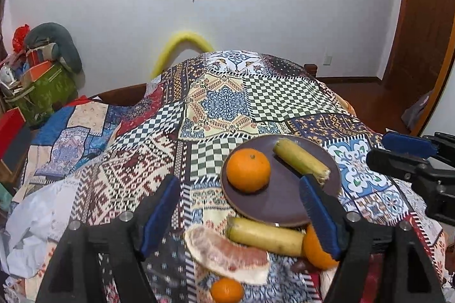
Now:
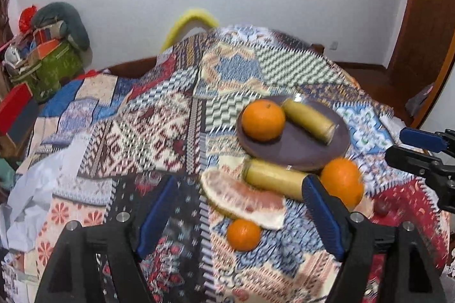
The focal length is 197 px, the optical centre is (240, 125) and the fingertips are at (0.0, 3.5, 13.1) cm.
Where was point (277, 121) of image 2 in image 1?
[263, 172]
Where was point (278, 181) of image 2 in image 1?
[262, 239]
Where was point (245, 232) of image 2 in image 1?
[229, 289]
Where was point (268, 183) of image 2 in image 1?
[252, 241]
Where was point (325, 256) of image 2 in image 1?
out of view
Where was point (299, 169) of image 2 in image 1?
[285, 226]
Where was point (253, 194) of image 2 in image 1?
[237, 251]
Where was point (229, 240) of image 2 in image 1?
[214, 295]
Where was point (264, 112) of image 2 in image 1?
[248, 163]
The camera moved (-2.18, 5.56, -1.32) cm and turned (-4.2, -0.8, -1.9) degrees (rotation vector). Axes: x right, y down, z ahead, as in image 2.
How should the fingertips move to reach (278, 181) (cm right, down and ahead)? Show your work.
In image 1: (262, 239)
Lens distortion: too large to triangulate
Depth by eye ≈ 23.3 cm
Right of the camera ≈ 4.6 cm
Down from the camera ≈ 6.8 cm
From the fingertips = (right, down, depth) - fingertips = (4.6, 6.8, 23.3) - (0.0, 3.5, 13.1) = (4.6, 3.3, 10.2) cm
Would the fingertips close on that exact spot? no
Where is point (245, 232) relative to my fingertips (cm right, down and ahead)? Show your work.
In image 1: (229, 289)
Lens distortion: too large to triangulate
Depth by eye ≈ 17.6 cm
Right of the camera ≈ 0.5 cm
Down from the camera ≈ 10.6 cm
From the fingertips = (right, down, depth) - fingertips = (0.5, 10.6, 17.6) - (0.0, 3.5, 13.1) = (0.5, 7.1, 4.5) cm
Would the fingertips close on that exact spot? no
